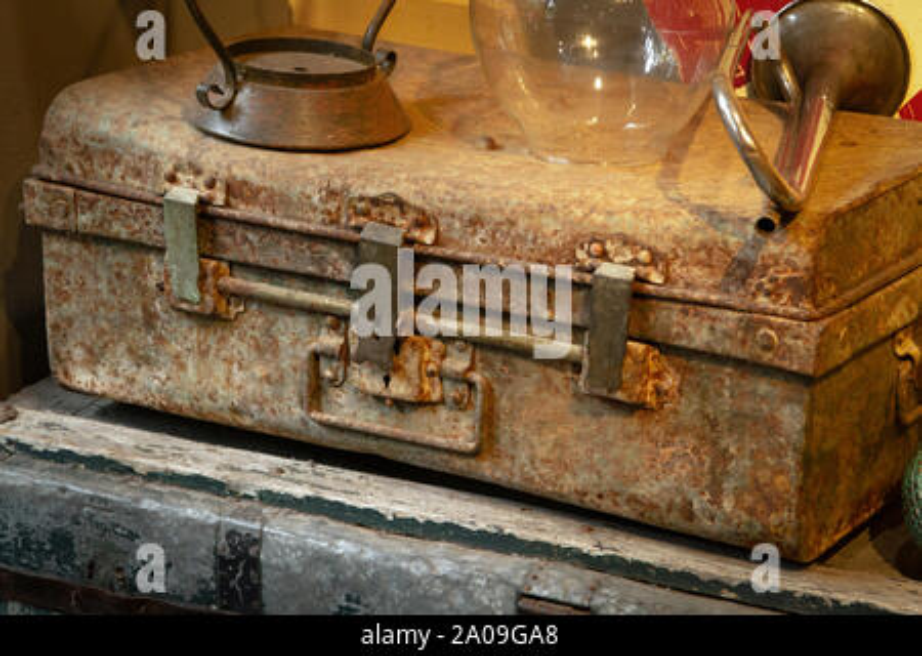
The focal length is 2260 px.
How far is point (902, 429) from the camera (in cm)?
168.0
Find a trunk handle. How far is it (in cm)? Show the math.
Pixel: (390, 431)
Endpoints: (308, 388), (488, 427)
Size in the image = √((488 − 308)² + (427 − 388)²) = 184 px
True size ≈ 13.5 cm
Distance = focal length × true size ÷ size in the image = 2260 × 13.5 ÷ 184 = 165.8 cm
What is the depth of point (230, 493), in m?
1.685
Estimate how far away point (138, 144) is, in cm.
170.9
